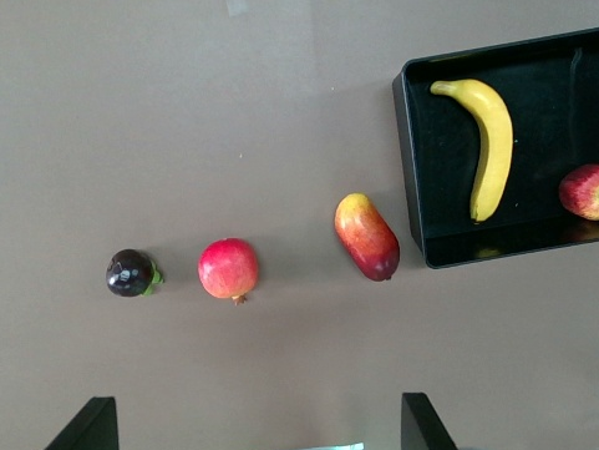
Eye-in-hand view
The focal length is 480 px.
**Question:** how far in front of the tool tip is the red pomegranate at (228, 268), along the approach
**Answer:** 0.440 m.

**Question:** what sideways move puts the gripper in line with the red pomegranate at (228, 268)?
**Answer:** Left by 0.071 m.

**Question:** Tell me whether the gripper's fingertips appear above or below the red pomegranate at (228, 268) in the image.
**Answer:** Below.

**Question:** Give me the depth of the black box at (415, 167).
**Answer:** 0.554 m.

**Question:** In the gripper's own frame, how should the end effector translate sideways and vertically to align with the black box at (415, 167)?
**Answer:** Right by 0.150 m, then up by 0.092 m.

